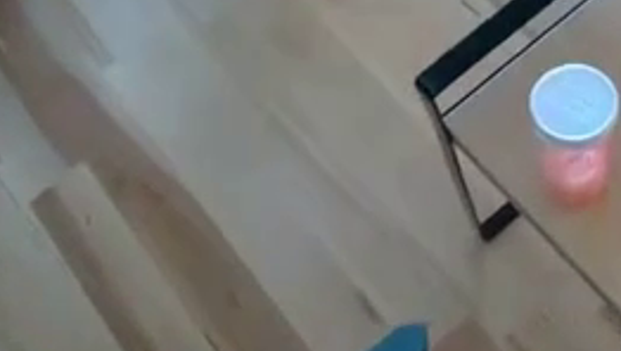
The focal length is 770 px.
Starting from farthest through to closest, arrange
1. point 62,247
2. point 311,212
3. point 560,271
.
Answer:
point 62,247
point 311,212
point 560,271

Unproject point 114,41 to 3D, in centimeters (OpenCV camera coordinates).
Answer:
(-13.3, -9.3, 58.1)

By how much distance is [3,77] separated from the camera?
60.0 centimetres

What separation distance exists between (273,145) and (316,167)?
34 millimetres

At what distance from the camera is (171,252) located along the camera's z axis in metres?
0.50

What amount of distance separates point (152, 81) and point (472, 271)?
0.855 ft

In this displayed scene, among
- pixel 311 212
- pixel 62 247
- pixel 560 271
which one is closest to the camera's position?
pixel 560 271

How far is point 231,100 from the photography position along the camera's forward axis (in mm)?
531

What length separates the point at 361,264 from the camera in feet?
1.50

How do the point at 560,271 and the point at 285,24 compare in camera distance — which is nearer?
the point at 560,271

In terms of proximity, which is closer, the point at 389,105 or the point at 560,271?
the point at 560,271

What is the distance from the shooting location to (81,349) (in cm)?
49.3

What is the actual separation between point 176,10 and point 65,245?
0.18 m

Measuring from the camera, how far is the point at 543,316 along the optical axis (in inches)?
16.14

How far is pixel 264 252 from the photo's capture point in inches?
18.89

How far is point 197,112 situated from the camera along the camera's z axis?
535 mm

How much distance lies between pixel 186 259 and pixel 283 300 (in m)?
0.07

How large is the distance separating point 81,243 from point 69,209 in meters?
0.03

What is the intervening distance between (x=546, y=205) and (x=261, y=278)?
0.760 ft

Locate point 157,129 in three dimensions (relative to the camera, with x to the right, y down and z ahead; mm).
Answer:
(-97, -30, 540)

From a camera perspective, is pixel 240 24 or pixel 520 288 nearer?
pixel 520 288

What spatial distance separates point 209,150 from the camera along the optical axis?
520 millimetres

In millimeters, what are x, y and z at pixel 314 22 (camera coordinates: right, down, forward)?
(5, -102, 534)
